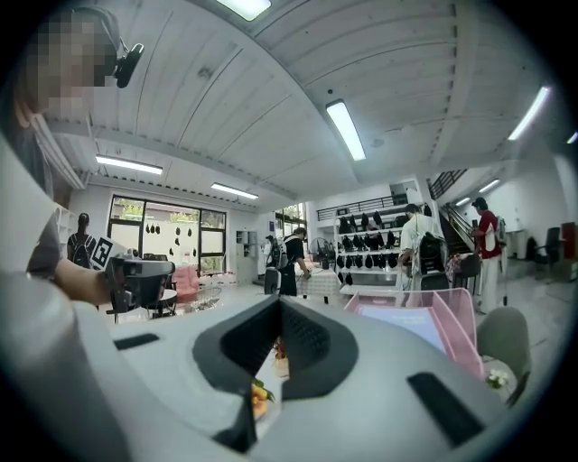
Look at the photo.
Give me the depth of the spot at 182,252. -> 3.29 meters
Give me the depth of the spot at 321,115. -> 1.22 meters
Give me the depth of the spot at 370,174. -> 2.64 meters
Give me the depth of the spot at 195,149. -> 1.75 meters
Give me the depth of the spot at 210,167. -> 2.12 meters
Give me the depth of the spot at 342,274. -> 2.63 meters
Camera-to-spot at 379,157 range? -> 2.02 meters
